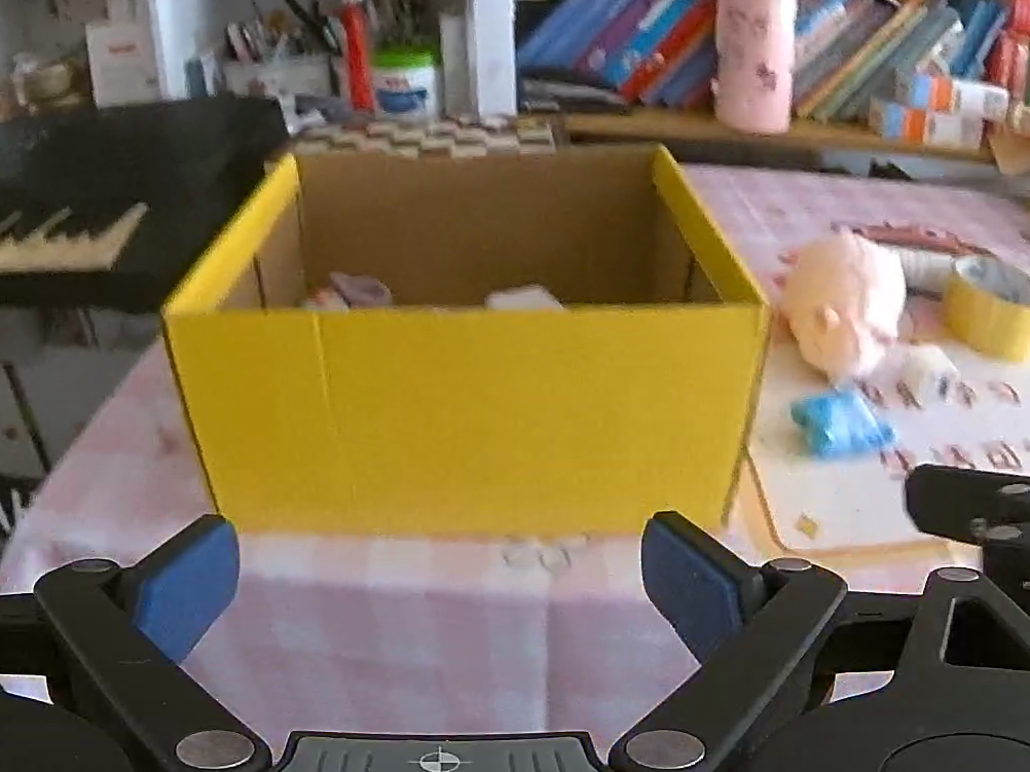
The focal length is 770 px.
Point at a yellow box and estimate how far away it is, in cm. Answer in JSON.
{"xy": [431, 416], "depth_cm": 29.9}
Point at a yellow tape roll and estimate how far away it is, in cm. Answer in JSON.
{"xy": [996, 309], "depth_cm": 42.7}
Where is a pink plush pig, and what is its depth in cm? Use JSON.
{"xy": [842, 291], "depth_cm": 40.1}
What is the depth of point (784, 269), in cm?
55.8
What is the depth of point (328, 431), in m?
0.307
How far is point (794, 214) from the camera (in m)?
0.660
